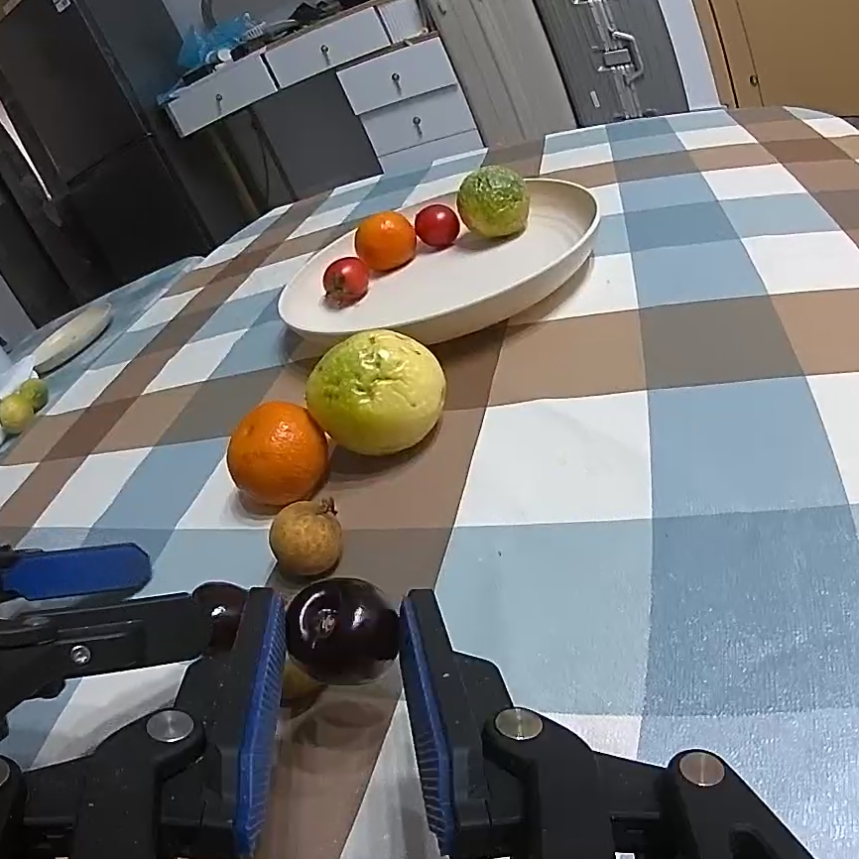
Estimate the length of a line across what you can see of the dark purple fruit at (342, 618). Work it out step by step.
Real size ~ 2.1 cm
Opposite edges: (342, 577), (342, 679)
Size in pixels = 679 - 577 = 102 px
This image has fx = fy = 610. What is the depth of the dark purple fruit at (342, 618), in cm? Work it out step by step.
Depth = focal length * real size / size in pixels = 610 * 2.1 / 102 = 12.6 cm
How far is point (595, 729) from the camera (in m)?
0.13
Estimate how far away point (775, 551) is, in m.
0.14
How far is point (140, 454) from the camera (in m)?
0.34
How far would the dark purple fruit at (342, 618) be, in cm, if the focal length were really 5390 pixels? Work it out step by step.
Depth = focal length * real size / size in pixels = 5390 * 2.1 / 102 = 111.0 cm
